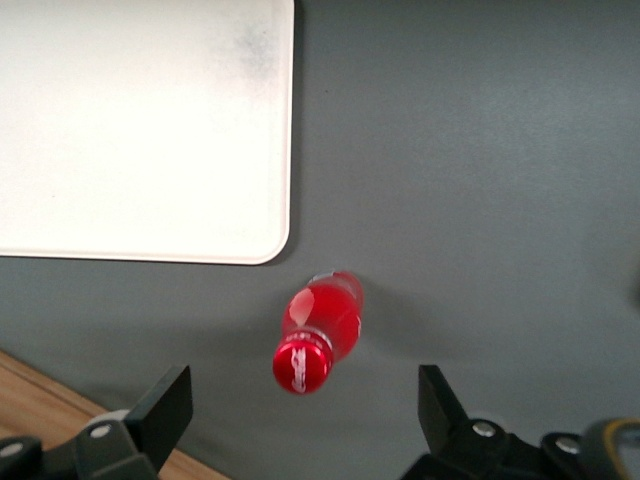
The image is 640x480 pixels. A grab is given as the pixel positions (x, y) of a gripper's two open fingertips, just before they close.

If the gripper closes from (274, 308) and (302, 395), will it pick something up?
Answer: Yes

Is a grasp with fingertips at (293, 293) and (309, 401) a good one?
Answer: Yes

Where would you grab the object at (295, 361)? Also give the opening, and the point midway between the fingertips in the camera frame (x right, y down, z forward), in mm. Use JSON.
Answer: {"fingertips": [[270, 318], [355, 350]], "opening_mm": 51, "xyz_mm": [-7, 53, 217]}

